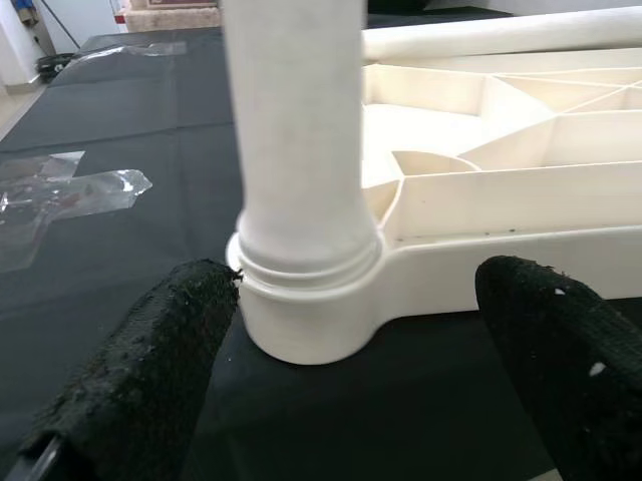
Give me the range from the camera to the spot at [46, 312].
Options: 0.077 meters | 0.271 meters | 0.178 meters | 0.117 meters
0.178 meters
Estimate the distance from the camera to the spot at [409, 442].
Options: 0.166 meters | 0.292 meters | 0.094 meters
0.166 meters
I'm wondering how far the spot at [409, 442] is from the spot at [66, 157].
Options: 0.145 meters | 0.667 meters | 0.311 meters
0.311 meters
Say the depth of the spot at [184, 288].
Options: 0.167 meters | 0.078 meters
0.078 meters
